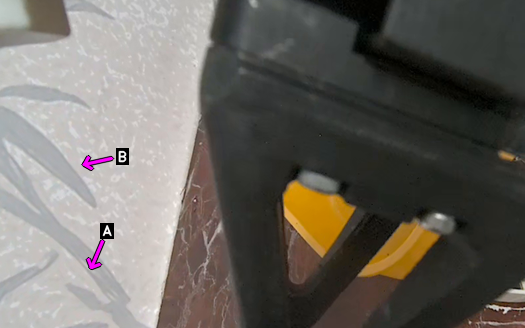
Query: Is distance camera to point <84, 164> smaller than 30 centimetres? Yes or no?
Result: No.
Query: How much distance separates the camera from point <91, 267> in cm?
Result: 56.1
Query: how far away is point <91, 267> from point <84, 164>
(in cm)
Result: 11.7
